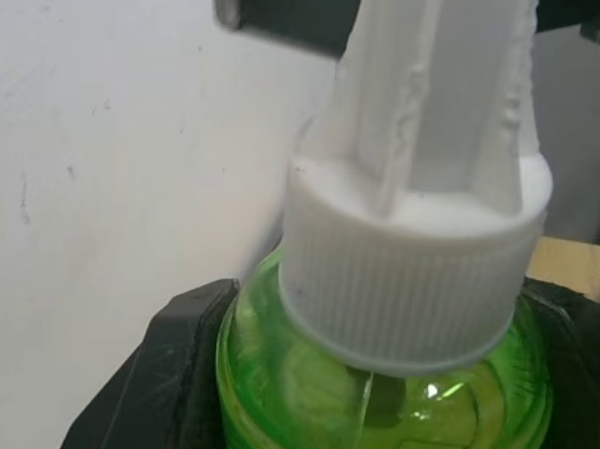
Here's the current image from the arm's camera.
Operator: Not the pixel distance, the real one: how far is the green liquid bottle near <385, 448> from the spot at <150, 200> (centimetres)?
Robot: 27.2 centimetres.
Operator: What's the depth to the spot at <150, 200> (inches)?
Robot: 12.5 inches.
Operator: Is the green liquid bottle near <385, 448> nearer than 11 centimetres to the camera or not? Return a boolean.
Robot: True
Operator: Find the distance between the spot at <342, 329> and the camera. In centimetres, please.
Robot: 6.0 centimetres.
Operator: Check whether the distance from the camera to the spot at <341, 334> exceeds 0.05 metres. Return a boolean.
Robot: True
